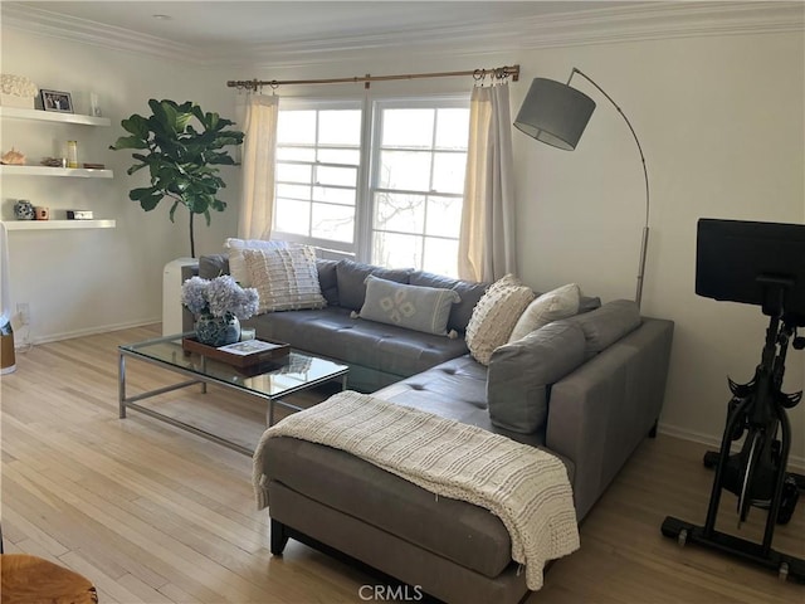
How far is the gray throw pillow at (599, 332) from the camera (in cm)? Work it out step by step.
Opposite edges: (584, 334), (639, 307)
Actual size ≈ 28.8 cm
Size in pixels = √((639 - 584)² + (334 - 307)²) = 61 px
Focal length ≈ 620 px
Depth = focal length × actual size / size in pixels = 620 × 28.8 / 61 = 292.7 cm
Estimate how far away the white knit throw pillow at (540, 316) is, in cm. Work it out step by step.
Opposite edges: (510, 333), (580, 302)
Actual size ≈ 37.3 cm
Size in pixels = √((580 - 510)² + (333 - 302)²) = 77 px
Depth = focal length × actual size / size in pixels = 620 × 37.3 / 77 = 300.3 cm
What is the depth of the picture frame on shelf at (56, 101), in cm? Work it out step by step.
Opposite edges: (39, 98), (72, 102)
Actual size ≈ 24.1 cm
Size in pixels = √((72 - 39)² + (102 - 98)²) = 33 px
Depth = focal length × actual size / size in pixels = 620 × 24.1 / 33 = 452.8 cm
